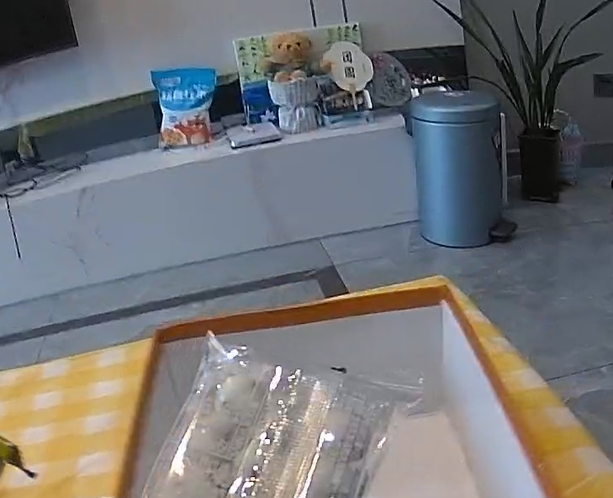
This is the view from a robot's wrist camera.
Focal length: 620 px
Which is closest to the camera between point (x=46, y=383) and point (x=325, y=352)? point (x=325, y=352)
From this vantage point, how far off is point (x=538, y=460) (cm)? Round it. 28 cm
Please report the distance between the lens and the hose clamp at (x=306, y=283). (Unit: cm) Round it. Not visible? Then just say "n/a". n/a
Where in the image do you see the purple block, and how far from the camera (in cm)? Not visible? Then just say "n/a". n/a
is there an orange box here
True or false? true
